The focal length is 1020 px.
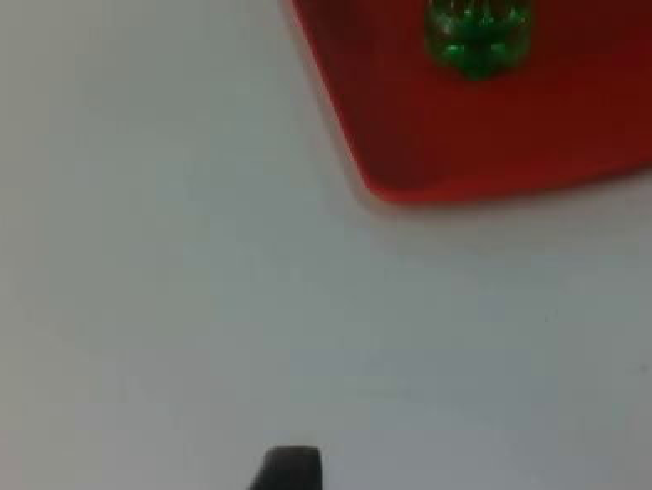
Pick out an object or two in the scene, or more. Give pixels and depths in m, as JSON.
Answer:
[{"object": "desk", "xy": [61, 234], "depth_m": 0.545}]

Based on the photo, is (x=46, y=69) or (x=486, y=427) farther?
(x=46, y=69)

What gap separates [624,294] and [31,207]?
1.024ft

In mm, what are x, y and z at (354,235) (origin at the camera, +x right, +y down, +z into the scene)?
(15, -5, 523)

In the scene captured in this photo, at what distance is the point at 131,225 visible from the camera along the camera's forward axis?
54.4 cm

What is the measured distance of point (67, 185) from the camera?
568 millimetres

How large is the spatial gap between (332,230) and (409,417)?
0.115 m

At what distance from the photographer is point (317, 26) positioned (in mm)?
623

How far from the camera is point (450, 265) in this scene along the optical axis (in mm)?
505

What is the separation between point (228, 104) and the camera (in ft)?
1.954

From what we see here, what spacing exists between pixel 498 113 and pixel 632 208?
93mm

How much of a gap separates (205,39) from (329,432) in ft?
0.942

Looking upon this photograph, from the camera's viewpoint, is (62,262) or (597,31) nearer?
(62,262)

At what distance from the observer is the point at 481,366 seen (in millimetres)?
467

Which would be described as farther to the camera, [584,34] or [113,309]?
[584,34]

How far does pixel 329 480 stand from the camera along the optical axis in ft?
1.444

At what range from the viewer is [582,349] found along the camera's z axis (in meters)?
0.466

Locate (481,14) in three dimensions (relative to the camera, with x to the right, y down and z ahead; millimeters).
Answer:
(85, -125, 556)
